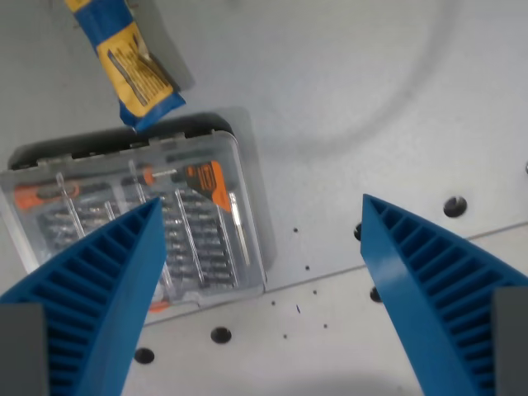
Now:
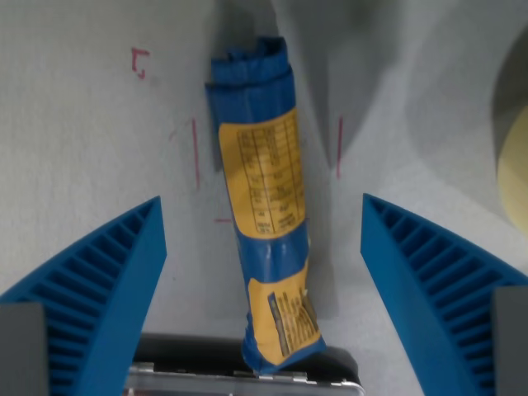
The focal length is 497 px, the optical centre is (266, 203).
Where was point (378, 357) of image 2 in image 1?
[241, 112]
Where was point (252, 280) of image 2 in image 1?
[96, 48]
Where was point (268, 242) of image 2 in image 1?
[87, 7]
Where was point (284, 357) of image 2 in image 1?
[145, 108]
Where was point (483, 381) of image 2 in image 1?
on the gripper
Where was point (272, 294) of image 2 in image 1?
[109, 51]
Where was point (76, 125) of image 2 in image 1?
out of view
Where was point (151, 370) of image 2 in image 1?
[70, 158]
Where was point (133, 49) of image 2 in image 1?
out of view
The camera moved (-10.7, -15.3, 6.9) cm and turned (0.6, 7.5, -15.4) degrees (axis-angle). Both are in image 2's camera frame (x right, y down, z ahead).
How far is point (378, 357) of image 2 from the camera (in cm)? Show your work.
Match in image 1: (241, 112)
Lens distortion: small
Without the rotation = (241, 112) rotated by (-0.6, -7.5, 15.4) degrees = (201, 104)
Parallax in y = 104 - 357 = -253 px
Pixels from centre = 104 - 203 = -99 px
Depth = (focal length × move down - pixels from centre × move ahead) / parallax = (497 × (-15.3) - (-99) × 6.9) / (-253) = (-7604.1 - (-683.1)) / (-253) = -6921 / (-253) = 27.4 cm
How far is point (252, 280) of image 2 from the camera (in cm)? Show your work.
Match in image 1: (96, 48)
Lens distortion: small
Without the rotation = (96, 48) rotated by (-0.6, -7.5, 15.4) degrees = (71, -4)
Parallax in y = -4 - 280 = -284 px
Pixels from centre = -4 - 203 = -207 px
Depth = (focal length × move down - pixels from centre × move ahead) / parallax = (497 × (-15.3) - (-207) × 6.9) / (-284) = (-7604.1 - (-1428.3)) / (-284) = -6175.8 / (-284) = 21.7 cm
